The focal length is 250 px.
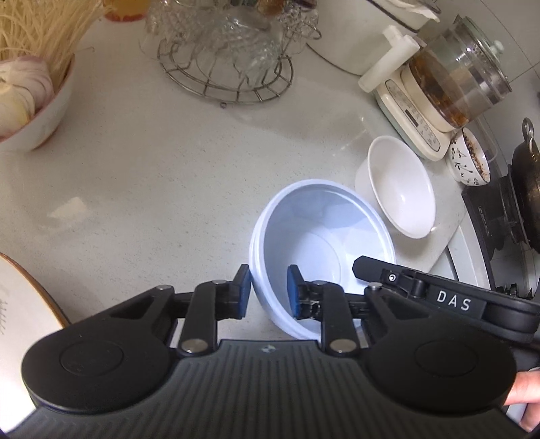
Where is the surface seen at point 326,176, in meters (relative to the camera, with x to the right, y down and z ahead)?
(0.061, -0.038, 0.266)

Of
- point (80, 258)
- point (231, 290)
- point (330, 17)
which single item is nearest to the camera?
point (231, 290)

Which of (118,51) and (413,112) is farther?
(413,112)

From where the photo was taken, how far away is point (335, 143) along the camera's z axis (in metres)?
0.288

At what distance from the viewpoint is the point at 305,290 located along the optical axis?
0.111m

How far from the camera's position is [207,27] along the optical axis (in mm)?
166

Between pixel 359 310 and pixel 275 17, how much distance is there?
8.42 inches

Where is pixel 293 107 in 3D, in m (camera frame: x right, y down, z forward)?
(0.028, -0.122, 0.279)

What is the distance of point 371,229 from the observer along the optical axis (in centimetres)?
19.7

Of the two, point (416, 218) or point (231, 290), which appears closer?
point (231, 290)

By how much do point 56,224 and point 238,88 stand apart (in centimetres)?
22.1

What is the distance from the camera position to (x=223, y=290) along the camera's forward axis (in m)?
0.106

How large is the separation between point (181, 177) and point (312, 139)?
151mm

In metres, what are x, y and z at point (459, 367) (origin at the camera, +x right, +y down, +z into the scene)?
(0.047, 0.039, 0.040)

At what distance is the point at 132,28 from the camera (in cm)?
22.8

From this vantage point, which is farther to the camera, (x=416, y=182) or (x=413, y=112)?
(x=413, y=112)

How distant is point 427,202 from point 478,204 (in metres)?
0.301

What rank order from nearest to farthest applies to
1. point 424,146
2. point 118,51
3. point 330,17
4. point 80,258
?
point 80,258, point 118,51, point 330,17, point 424,146

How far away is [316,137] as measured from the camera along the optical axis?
0.914ft

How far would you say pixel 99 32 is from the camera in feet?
0.681

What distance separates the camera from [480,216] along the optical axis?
0.405 metres

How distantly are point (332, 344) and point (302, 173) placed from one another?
0.688 ft

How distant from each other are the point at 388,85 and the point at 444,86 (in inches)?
3.98
